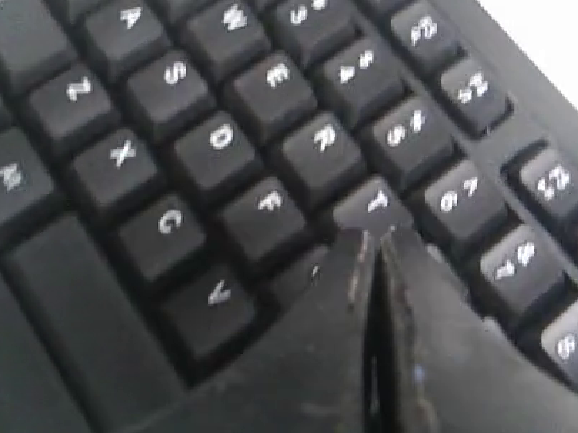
- For alignment with the keyboard at (194, 66), what lateral step should the arm take?
A. 4.2 cm to the right
B. 4.2 cm to the left
- B
- Along the gripper's pointing direction, how far is the fingertip plane from the keyboard at (194, 66)?
A. 6.0 cm
B. 2.8 cm
- A
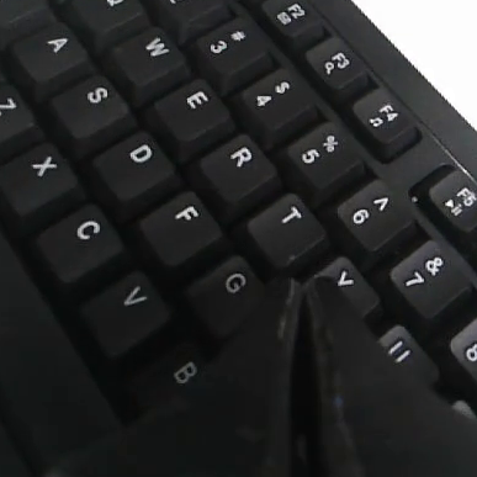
- For alignment with the keyboard at (159, 122), what lateral step should the arm take?
A. 3.3 cm to the right
B. 3.3 cm to the left
- B
- Along the gripper's pointing direction, how far is the fingertip plane from the keyboard at (159, 122)?
A. 9.3 cm
B. 4.0 cm
C. 6.1 cm
- B
